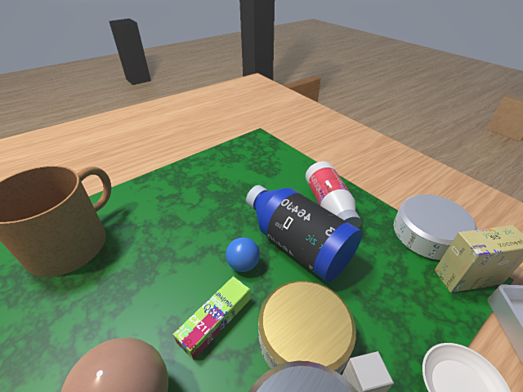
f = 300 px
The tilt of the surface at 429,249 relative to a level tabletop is 90°.
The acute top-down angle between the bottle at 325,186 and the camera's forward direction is 11°.
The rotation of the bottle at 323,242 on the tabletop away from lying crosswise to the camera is 46°.
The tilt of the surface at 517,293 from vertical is 0°.
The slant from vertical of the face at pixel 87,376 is 79°.
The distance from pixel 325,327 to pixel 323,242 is 77 millimetres.
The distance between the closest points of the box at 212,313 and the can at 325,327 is 23 millimetres.
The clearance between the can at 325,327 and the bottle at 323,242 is 11 millimetres.
